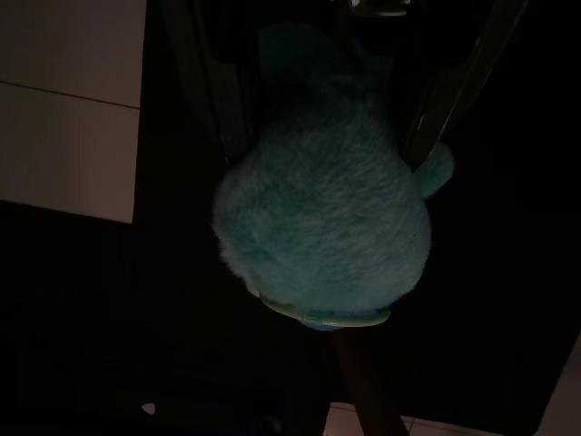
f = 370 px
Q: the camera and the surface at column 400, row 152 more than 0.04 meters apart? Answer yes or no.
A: yes
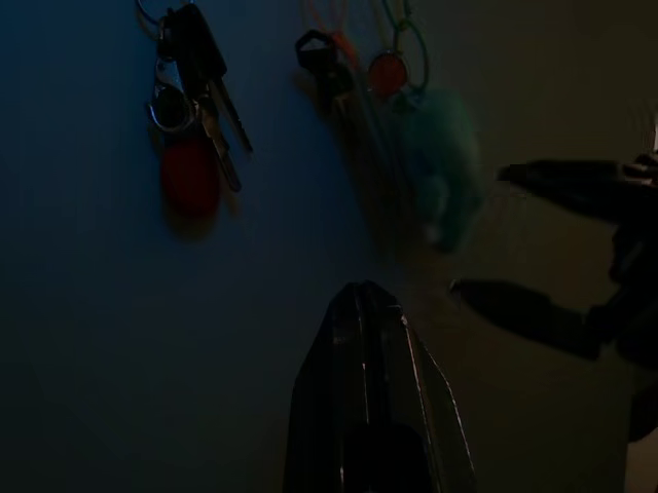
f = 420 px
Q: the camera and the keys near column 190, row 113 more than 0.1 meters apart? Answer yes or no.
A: yes
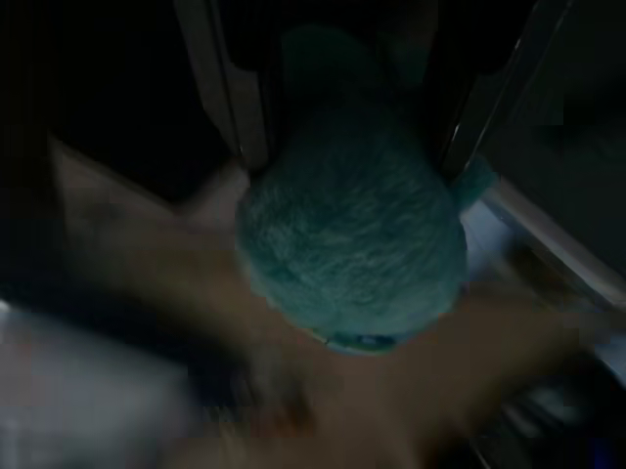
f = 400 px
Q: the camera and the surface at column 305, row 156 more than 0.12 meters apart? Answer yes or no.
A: no
